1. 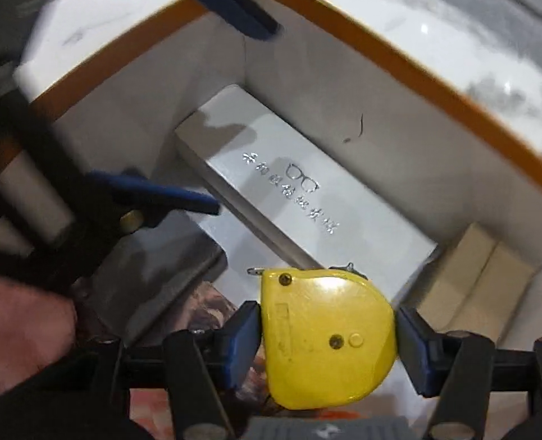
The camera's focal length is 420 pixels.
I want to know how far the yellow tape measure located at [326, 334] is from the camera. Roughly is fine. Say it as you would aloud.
Twelve centimetres
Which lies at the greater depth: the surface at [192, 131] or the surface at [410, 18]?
The surface at [410, 18]
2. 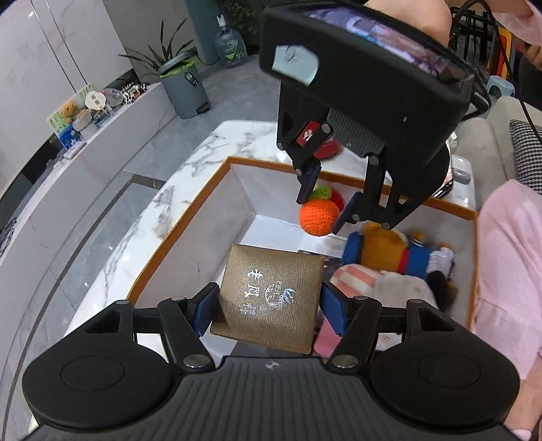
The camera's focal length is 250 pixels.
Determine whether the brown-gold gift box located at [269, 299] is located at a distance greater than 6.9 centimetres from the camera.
Yes
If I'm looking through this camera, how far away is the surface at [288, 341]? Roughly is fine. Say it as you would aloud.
Twelve centimetres
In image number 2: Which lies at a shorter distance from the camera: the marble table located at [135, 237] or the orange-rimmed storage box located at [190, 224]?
The orange-rimmed storage box
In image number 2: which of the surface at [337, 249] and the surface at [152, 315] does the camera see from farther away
The surface at [337, 249]
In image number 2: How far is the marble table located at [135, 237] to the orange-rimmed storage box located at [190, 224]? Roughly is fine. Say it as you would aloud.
Twenty-two centimetres
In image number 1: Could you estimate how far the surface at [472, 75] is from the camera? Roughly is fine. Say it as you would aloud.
Thirty-five centimetres
